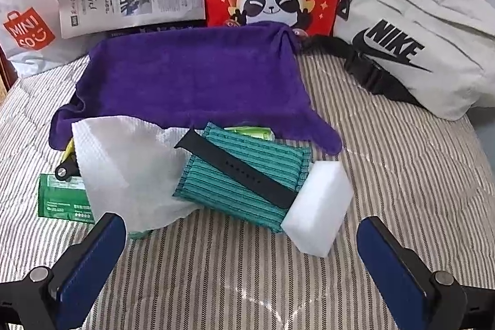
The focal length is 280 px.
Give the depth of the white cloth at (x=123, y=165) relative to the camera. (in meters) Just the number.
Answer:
0.227
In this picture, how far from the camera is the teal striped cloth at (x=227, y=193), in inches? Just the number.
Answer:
10.2
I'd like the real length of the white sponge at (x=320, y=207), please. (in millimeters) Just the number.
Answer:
92
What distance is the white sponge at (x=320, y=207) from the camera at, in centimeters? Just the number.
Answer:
23.2
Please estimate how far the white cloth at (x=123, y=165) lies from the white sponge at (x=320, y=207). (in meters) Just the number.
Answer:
0.178
